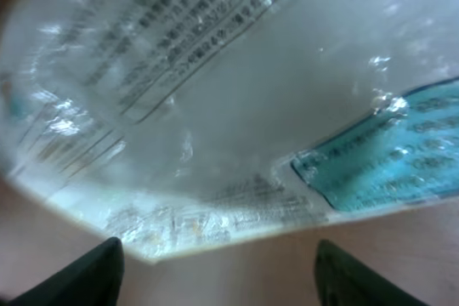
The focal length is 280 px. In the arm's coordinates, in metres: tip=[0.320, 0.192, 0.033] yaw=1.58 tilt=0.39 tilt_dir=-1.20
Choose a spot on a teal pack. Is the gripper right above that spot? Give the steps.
Teal pack: at (411, 156)
Where the gripper would land: (250, 181)
Error right in the picture ~ 0.056 m
Error up in the picture ~ 0.028 m
Picture right, in the arm's axes = (cos(yaw), sin(yaw)) = (cos(1.58), sin(1.58)) = (-0.009, 1.000)
Picture up, in the arm's axes = (-sin(yaw), cos(yaw)) = (-1.000, -0.009)
Move = error right * picture right + error up * picture up = 0.056 * (-0.009, 1.000) + 0.028 * (-1.000, -0.009) = (-0.029, 0.056) m
New position = tip + move = (0.320, 0.192) + (-0.029, 0.056) = (0.291, 0.248) m
Length of the move = sqrt((-0.029)**2 + 0.056**2) = 0.063 m
Lined up (within 0.02 m)? 0.063 >= 0.02, so no
